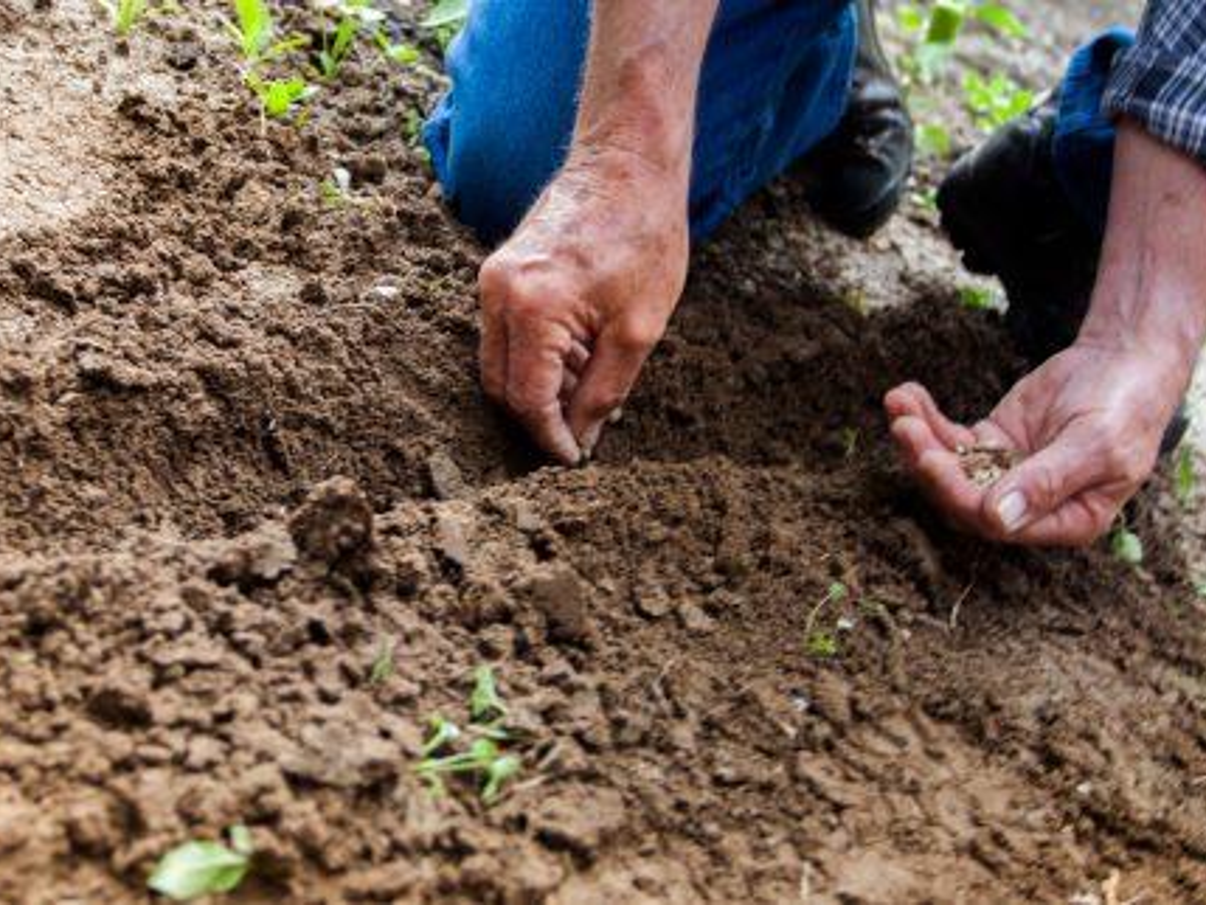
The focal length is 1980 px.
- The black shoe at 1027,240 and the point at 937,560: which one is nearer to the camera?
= point at 937,560
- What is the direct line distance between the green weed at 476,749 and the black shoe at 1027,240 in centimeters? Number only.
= 58.4
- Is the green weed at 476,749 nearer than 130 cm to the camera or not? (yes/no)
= Yes
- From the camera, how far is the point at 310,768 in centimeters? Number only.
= 69.6
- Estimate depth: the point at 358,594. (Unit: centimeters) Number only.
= 77.5
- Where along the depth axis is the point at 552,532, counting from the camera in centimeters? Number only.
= 83.5
